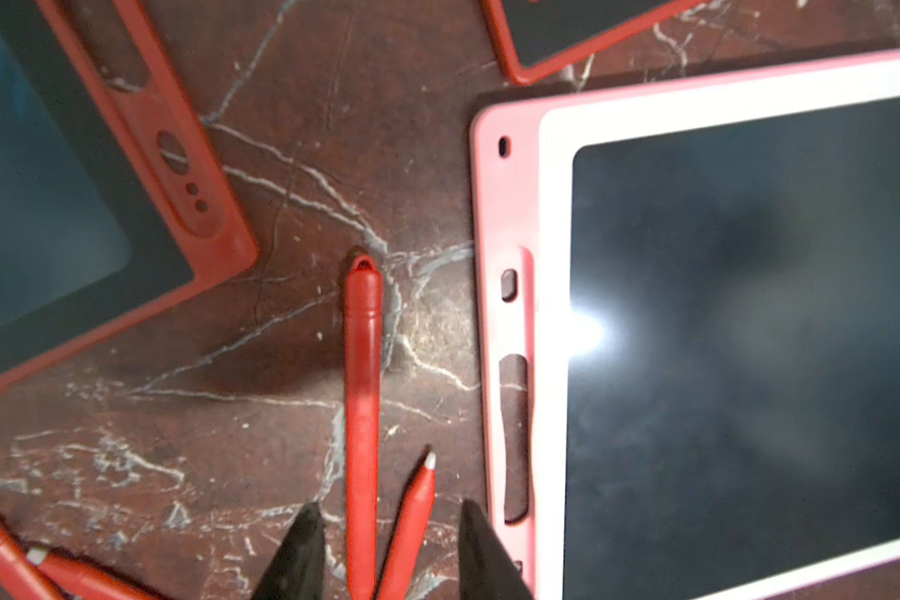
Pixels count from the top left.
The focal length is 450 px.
Along the hand's own axes, what displacement gets it to the red stylus at x=365, y=278? A rough figure will do. -> To touch the red stylus at x=365, y=278, the robot must shift its gripper 1 centimetre to the left, 4 centimetres up and 3 centimetres forward.
how far till the fingertips are even with the pink tablet at x=755, y=240
A rough figure will do. -> The approach-axis offset between the TCP and the pink tablet at x=755, y=240 is 5 centimetres.
Horizontal and vertical move so the jaws point at the pink tablet at x=755, y=240? A rough figure will do. -> Centering the claw on the pink tablet at x=755, y=240 means moving it 10 centimetres to the right and 4 centimetres up.
